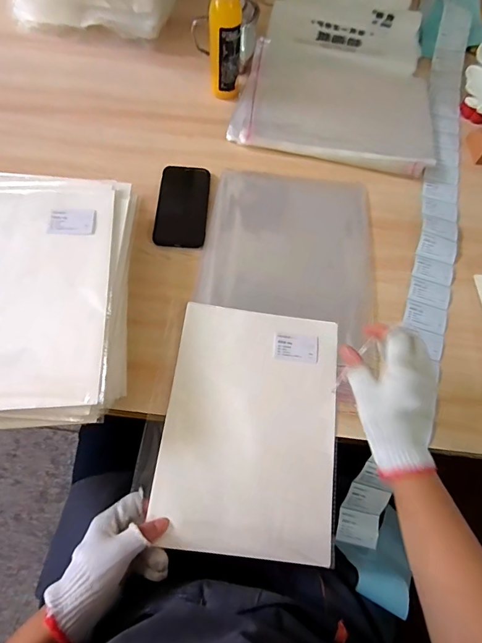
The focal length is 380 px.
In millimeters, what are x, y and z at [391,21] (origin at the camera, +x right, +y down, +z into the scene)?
(320, -637, 816)

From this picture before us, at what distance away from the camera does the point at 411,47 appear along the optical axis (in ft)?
2.64

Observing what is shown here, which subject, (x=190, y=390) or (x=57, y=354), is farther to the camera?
(x=190, y=390)

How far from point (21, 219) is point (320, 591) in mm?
606

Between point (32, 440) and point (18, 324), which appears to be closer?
point (18, 324)

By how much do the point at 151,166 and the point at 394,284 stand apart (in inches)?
17.63

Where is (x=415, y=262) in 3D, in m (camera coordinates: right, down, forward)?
(0.278, -0.094, 0.611)

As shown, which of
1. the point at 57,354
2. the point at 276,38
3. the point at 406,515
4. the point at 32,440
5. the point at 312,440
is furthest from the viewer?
the point at 32,440

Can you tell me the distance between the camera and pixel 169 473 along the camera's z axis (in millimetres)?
451

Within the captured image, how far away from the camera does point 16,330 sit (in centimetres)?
45.1

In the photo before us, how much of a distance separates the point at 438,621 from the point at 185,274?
19.06 inches

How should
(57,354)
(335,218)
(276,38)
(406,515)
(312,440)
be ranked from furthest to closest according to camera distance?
(276,38) > (335,218) > (312,440) > (57,354) > (406,515)

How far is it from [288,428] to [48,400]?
283 mm

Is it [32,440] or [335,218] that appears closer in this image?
[335,218]

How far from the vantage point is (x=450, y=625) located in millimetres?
321

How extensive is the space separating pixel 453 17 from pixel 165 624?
1.16 metres

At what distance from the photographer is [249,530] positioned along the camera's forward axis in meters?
0.44

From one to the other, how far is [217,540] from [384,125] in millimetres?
739

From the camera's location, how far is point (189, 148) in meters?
0.69

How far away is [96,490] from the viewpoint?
547 mm

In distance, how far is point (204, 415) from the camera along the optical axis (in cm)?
48.8

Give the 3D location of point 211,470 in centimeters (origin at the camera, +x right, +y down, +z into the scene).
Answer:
(-3.5, 17.8, 46.1)

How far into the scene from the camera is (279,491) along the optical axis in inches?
17.99
